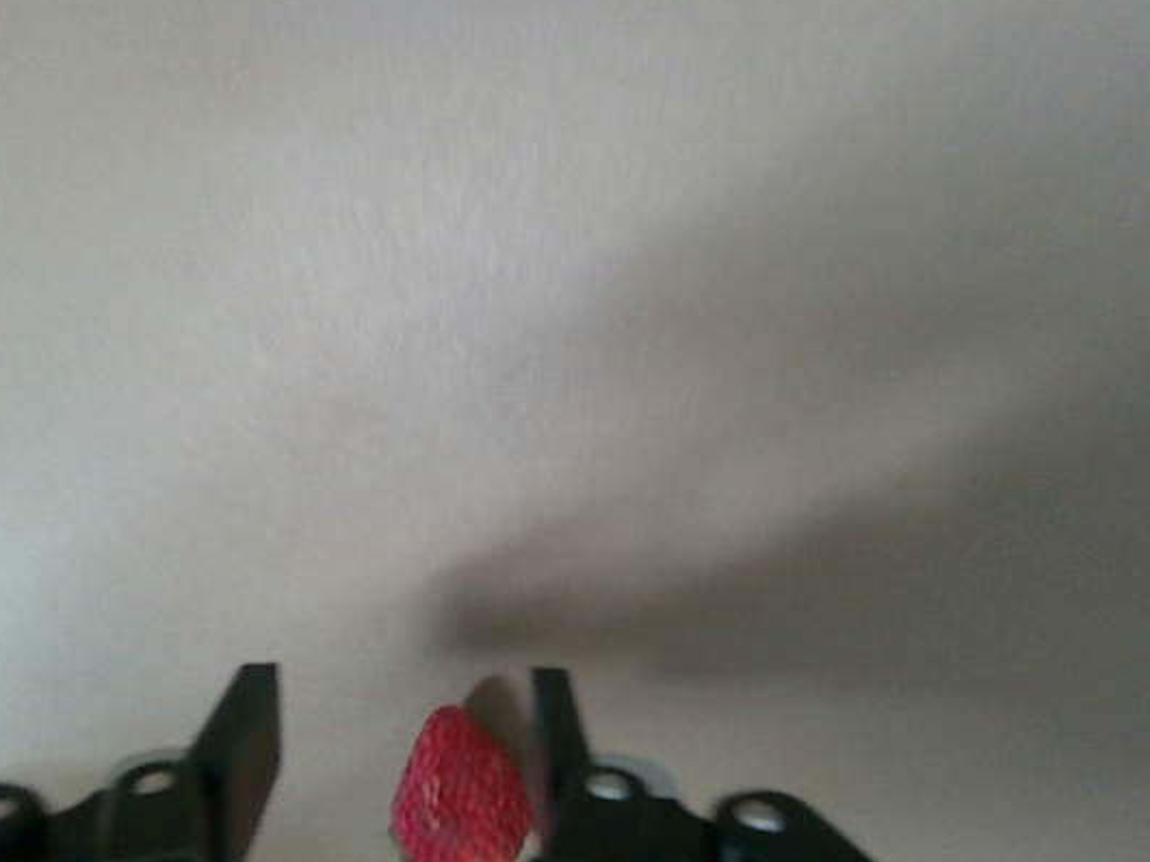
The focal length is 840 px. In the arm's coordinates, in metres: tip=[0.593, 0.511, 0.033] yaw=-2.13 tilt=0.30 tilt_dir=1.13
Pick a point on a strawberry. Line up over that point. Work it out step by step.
Strawberry: at (460, 813)
Going straight down, the gripper lands at: (462, 634)
Gap right in the image ≈ 0.008 m
Gap up in the image ≈ -0.026 m
Image right, in the arm's axes = (cos(yaw), sin(yaw)) = (cos(-2.13), sin(-2.13)) = (-0.531, -0.848)
Image up, in the arm's axes = (-sin(yaw), cos(yaw)) = (0.848, -0.531)
Move = gap right * image right + gap up * image up = 0.008 * (-0.531, -0.848) + (-0.026) * (0.848, -0.531) = (-0.026, 0.007) m
Goal = tip + move = (0.593, 0.511) + (-0.026, 0.007) = (0.567, 0.518) m
Length of the move = sqrt((-0.026)^2 + 0.007^2) = 0.027 m
Lined up to begin with (within 0.02 m)? 0.027 >= 0.02, so no
